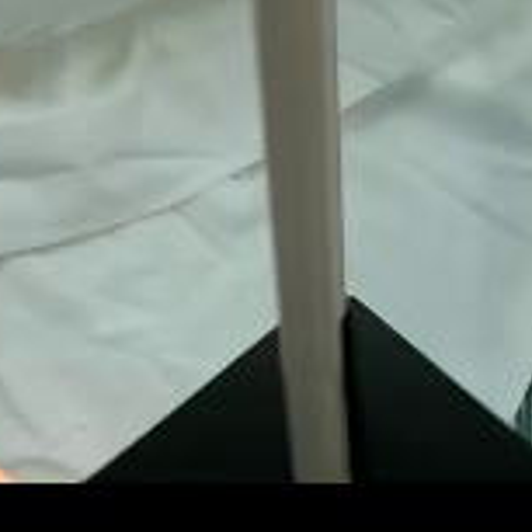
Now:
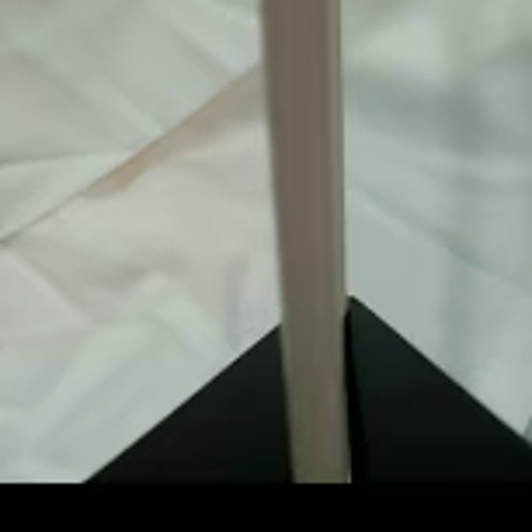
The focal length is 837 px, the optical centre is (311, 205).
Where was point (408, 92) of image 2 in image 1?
[455, 99]
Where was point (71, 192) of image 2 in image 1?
[202, 157]
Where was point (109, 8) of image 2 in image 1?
[233, 27]
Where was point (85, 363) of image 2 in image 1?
[208, 280]
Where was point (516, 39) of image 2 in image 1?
out of view
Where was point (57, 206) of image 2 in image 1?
[192, 167]
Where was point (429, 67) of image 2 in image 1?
[471, 82]
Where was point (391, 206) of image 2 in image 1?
[439, 183]
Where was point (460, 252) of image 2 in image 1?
[492, 220]
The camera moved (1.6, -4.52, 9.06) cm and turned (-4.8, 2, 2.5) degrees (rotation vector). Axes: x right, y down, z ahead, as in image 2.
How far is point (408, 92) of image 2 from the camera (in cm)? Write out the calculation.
Same point in image 1: (455, 99)
Lens distortion: small
With the camera's turn undone = (455, 99) rotated by (4.8, -2, -2.5) degrees = (421, 22)
Shift in y = 22 - 92 = -70 px
Pixels from centre = 22 - 205 = -183 px
Depth = (focal length * move down - pixels from centre * move ahead) / shift = (837 * (-4.52) - (-183) * 9.06) / (-70) = (-3783.24 - (-1657.98)) / (-70) = -2125.26 / (-70) = 30.4 cm
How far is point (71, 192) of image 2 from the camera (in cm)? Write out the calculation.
Same point in image 1: (202, 157)
Lens distortion: small
With the camera's turn undone = (202, 157) rotated by (4.8, -2, -2.5) degrees = (168, 91)
Shift in y = 91 - 192 = -101 px
Pixels from centre = 91 - 205 = -114 px
Depth = (focal length * move down - pixels from centre * move ahead) / shift = (837 * (-4.52) - (-114) * 9.06) / (-101) = (-3783.24 - (-1032.84)) / (-101) = -2750.4 / (-101) = 27.2 cm
